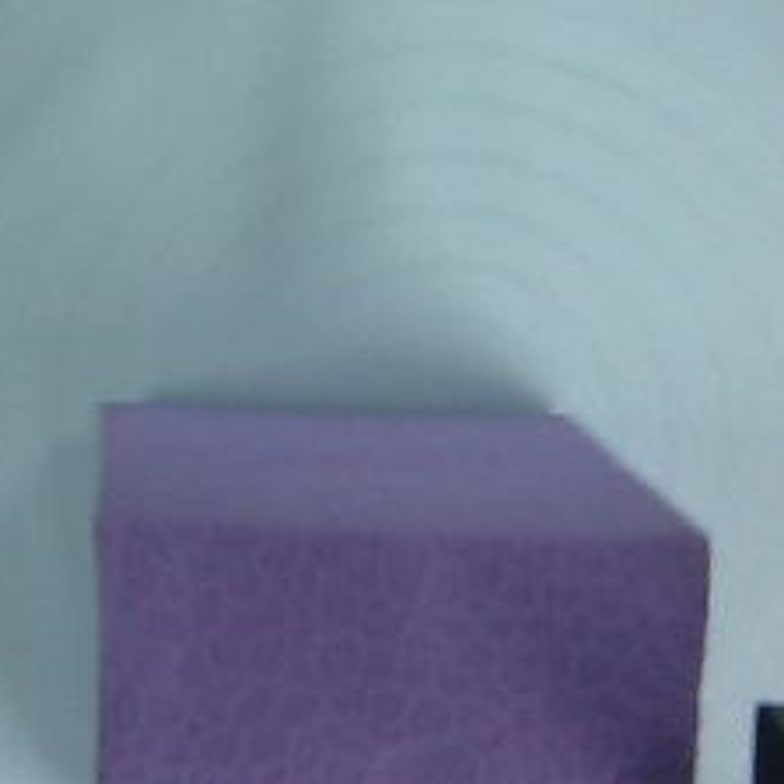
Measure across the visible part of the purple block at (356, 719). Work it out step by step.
Real size: about 5.9 cm
Edges: (99, 710), (694, 732)
Size in pixels = sqrt((694 - 99)^2 + (732 - 710)^2) = 595 px
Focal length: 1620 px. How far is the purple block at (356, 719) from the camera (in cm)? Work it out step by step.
Distance from the camera = focal length * real size / size in pixels = 1620 * 5.9 / 595 = 16.1 cm
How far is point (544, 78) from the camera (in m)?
0.21
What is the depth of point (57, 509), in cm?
22.0
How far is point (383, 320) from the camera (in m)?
0.22
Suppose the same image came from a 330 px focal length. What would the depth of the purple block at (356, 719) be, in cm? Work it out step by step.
Distance from the camera = focal length * real size / size in pixels = 330 * 5.9 / 595 = 3.3 cm
